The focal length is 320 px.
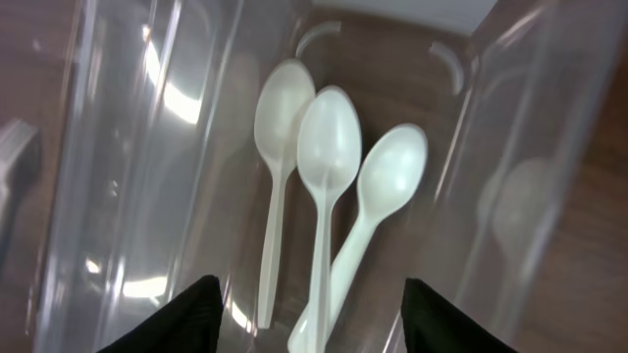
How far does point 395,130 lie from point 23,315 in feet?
1.047

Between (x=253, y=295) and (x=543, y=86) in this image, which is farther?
(x=253, y=295)

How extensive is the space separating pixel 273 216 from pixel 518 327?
164mm

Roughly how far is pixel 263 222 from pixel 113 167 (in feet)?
0.391

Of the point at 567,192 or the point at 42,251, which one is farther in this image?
the point at 42,251

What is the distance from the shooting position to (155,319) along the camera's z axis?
66 millimetres

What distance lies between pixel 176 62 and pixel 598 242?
282 mm

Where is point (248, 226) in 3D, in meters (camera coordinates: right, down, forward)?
(-0.042, 0.034, 0.214)

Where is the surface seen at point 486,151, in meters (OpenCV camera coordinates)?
(0.103, -0.014, 0.186)

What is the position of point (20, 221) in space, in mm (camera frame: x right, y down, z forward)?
(-229, 36, 248)

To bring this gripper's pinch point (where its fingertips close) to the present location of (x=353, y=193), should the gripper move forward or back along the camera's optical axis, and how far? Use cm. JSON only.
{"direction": "forward", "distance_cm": 10.2}

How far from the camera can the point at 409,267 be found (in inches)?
7.80

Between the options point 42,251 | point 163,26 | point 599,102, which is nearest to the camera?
point 599,102

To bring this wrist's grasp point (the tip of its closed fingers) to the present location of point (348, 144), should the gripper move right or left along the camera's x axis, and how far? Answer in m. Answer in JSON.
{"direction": "right", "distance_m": 0.021}

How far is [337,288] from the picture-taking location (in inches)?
7.62

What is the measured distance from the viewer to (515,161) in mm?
184

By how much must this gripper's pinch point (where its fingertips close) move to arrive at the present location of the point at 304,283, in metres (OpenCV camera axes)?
(-0.004, 0.036, 0.114)

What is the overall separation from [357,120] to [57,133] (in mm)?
224

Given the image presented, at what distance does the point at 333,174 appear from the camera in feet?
0.605

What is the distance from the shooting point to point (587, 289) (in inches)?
7.16

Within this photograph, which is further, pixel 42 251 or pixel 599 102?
pixel 42 251

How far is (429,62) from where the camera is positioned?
0.616 ft

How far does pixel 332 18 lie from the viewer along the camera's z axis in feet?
0.641

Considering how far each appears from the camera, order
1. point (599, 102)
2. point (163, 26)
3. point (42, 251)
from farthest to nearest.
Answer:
point (42, 251), point (163, 26), point (599, 102)

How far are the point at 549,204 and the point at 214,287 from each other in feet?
0.624

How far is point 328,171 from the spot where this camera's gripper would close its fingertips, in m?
0.098

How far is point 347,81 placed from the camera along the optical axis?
0.645ft
